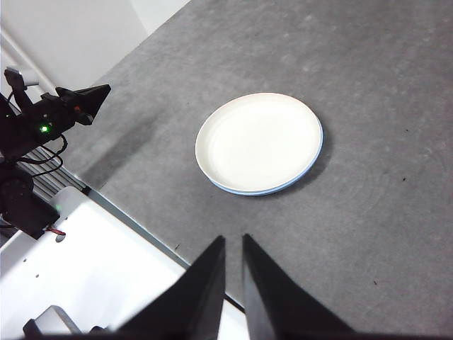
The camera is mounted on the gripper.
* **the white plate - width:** 19.7 cm
